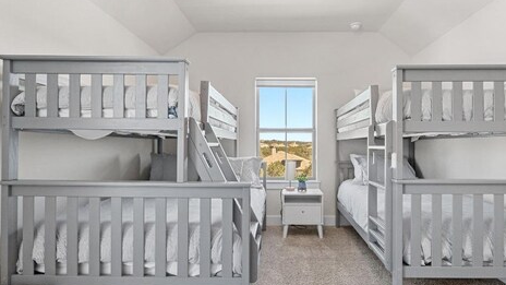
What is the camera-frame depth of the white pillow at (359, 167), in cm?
389.5
